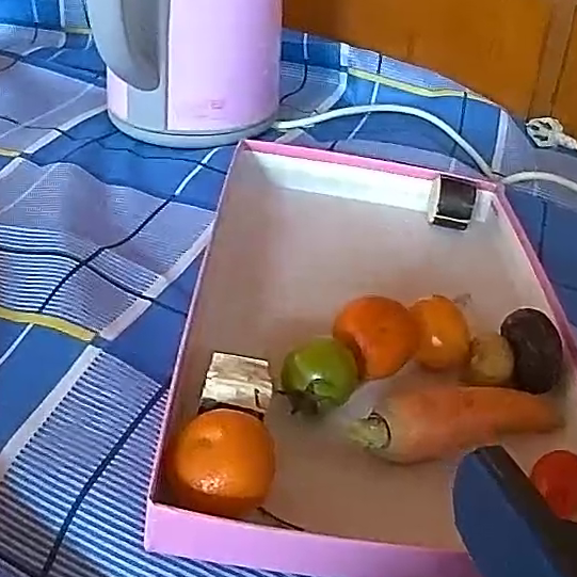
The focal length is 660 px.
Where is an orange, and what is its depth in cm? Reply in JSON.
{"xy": [219, 459], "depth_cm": 21.6}
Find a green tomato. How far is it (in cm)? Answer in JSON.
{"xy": [320, 369], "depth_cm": 26.4}
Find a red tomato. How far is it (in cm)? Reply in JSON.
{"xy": [562, 481], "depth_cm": 22.3}
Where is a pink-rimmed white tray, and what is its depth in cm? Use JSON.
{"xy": [303, 548], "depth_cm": 19.9}
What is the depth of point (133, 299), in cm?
33.6
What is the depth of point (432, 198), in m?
0.424
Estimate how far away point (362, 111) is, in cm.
56.6
